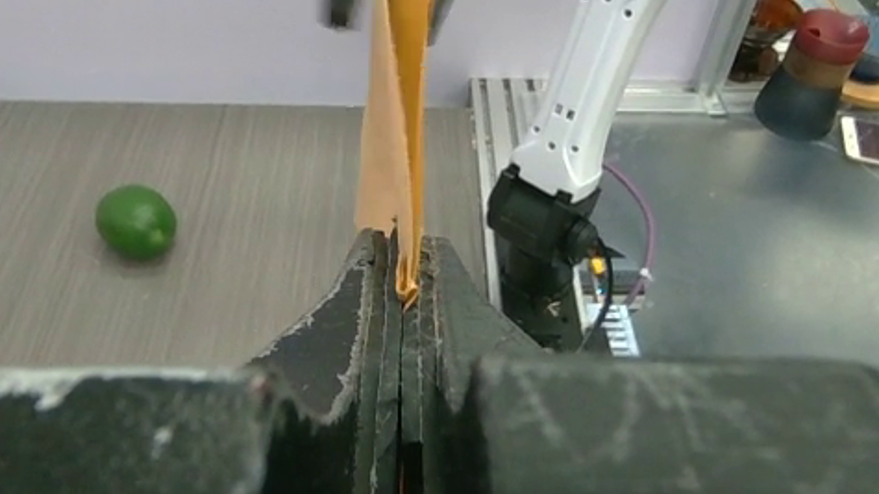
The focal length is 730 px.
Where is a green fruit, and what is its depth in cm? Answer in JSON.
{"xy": [134, 215], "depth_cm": 67.4}
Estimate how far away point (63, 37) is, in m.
0.854
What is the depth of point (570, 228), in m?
0.586
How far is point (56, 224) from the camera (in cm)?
73.5
